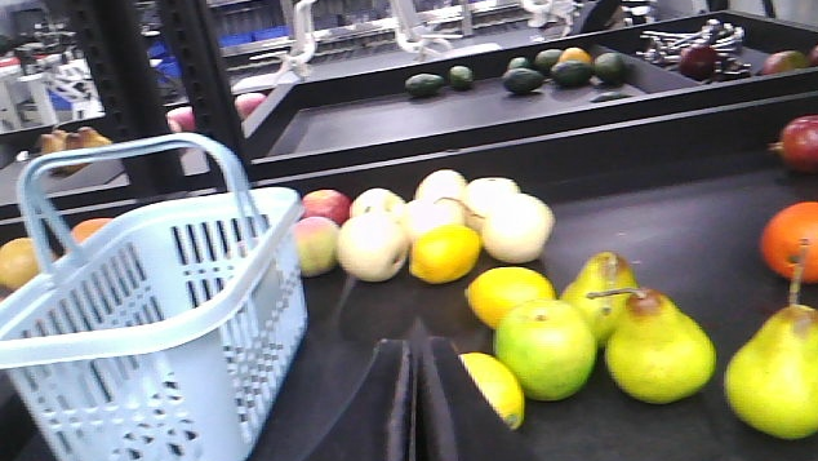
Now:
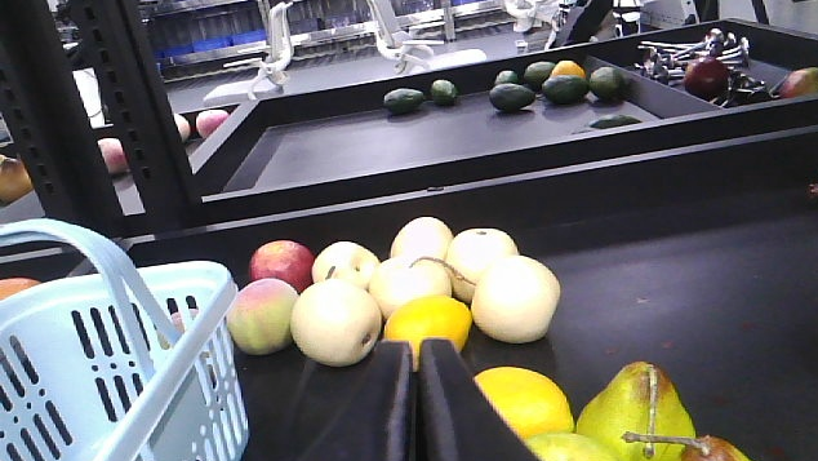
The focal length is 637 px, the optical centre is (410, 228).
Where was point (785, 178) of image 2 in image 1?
[752, 142]
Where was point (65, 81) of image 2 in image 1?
[143, 58]
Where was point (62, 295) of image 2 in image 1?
[164, 214]
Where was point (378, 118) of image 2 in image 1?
[401, 100]
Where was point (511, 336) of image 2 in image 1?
[512, 256]
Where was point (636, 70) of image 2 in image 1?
[637, 56]
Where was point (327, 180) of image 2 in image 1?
[359, 145]
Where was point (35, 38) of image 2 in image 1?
[119, 20]
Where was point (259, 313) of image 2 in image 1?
[310, 241]
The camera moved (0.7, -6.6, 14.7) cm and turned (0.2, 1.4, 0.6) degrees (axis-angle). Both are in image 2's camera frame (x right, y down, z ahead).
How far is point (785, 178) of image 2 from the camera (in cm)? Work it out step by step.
Match in image 1: (752, 142)
Lens distortion: small
Without the rotation = (752, 142) rotated by (-0.2, -1.4, -0.6) degrees = (731, 142)
Parallax in x = 731 - 785 = -54 px
Pixels from centre = 731 - 410 = 321 px
Depth = (focal length · move right - pixels from centre · move ahead) / parallax = (637 · 0.7 - 321 · 14.7) / (-54) = (445.9 - 4718.7) / (-54) = -4272.8 / (-54) = 79.1 cm
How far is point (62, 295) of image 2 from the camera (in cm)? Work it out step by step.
Match in image 1: (164, 214)
Lens distortion: small
Without the rotation = (164, 214) rotated by (-0.2, -1.4, -0.6) degrees = (146, 219)
Parallax in x = 146 - 62 = 84 px
Pixels from centre = 146 - 410 = -264 px
Depth = (focal length · move right - pixels from centre · move ahead) / parallax = (637 · 0.7 - (-264) · 14.7) / 84 = (445.9 - (-3880.8)) / 84 = 4326.7 / 84 = 51.5 cm
